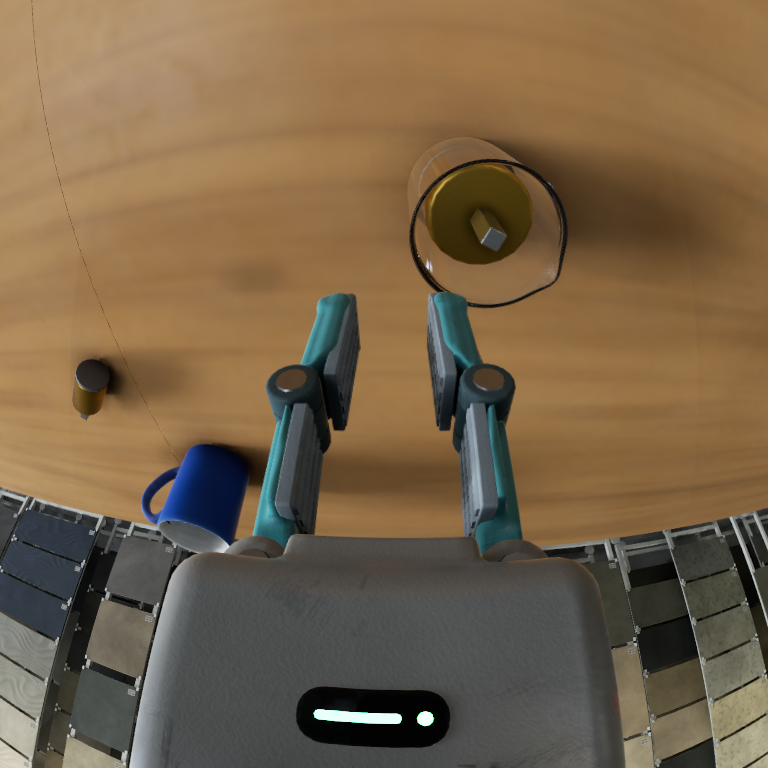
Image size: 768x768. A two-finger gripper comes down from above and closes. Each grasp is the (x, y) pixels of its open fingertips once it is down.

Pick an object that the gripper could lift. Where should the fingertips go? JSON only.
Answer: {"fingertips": [[67, 373], [130, 390]]}

